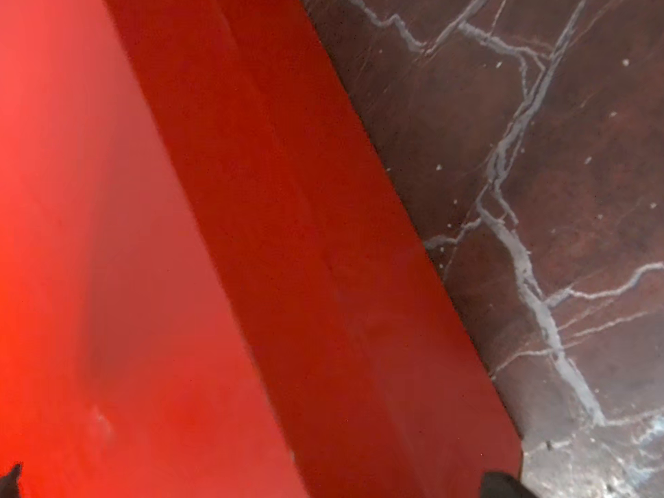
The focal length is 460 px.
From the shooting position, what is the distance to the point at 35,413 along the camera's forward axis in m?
0.127

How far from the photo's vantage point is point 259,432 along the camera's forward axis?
0.293 ft

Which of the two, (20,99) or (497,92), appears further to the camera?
(497,92)

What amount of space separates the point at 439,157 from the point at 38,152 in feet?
0.466

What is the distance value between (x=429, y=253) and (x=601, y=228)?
0.185 feet

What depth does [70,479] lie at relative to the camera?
123mm

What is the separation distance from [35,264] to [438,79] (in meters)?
0.153

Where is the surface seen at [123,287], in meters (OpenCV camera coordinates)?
(-0.049, 0.008, 0.102)

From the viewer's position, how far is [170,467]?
0.337ft

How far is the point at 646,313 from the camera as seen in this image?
0.173m

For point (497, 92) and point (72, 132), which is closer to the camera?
point (72, 132)

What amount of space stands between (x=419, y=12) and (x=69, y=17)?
13.1cm

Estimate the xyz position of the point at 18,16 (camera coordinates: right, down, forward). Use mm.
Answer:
(-80, -56, 104)

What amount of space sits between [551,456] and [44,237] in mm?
192

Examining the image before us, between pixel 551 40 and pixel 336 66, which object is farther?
pixel 336 66

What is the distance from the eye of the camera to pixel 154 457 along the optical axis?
0.105 metres

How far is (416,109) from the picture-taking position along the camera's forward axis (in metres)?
0.190

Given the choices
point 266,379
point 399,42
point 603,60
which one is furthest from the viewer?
point 399,42

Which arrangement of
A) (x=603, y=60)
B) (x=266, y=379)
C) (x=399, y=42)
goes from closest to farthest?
(x=266, y=379) → (x=603, y=60) → (x=399, y=42)

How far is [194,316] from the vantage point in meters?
0.093

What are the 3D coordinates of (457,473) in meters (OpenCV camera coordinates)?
(0.032, 0.056, 0.134)

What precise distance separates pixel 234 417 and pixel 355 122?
13.0 cm

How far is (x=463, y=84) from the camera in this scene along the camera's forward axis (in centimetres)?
18.1
